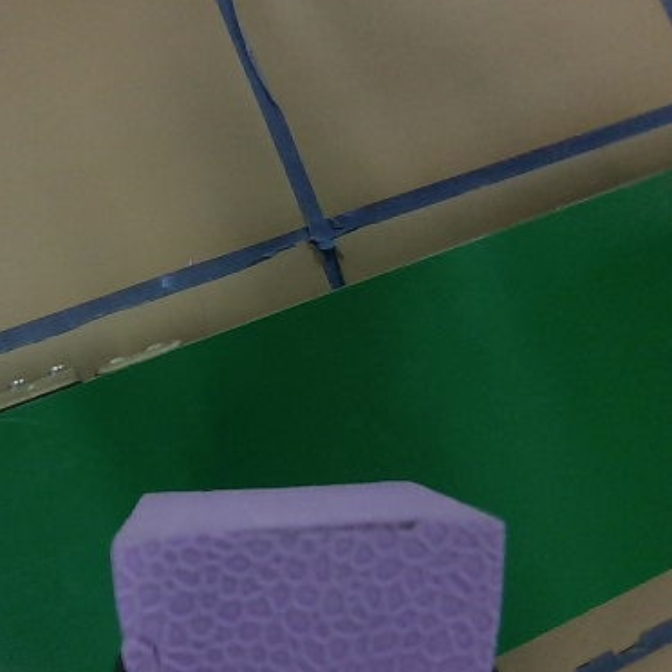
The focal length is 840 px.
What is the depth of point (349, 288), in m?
0.32
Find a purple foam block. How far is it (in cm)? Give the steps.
Location: (308, 653)
Edges: (123, 655), (494, 655)
Span in pixels = 494 - 123 = 371 px
Real span ~ 5.9 cm
Distance from the camera = focal length * real span / span in pixels = 840 * 5.9 / 371 = 13.4 cm
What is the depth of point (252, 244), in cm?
38.9
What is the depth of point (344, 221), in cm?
39.9
